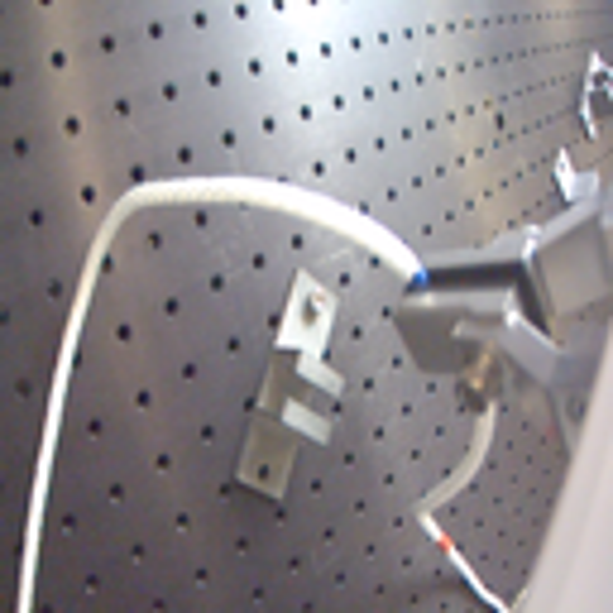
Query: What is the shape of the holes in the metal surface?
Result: Round
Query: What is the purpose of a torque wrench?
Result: A torque wrench is used to tighten a fastener to a specified torque.
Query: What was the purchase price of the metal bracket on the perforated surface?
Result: The photo cannot show this.
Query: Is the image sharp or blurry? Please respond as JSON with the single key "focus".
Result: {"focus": "blurry"}
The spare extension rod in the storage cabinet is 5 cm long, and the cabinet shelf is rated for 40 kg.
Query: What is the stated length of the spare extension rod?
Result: 5 cm
Query: whether the spot at (131, 337) is farther from the viewer than the spot at (423, 112)
Result: no
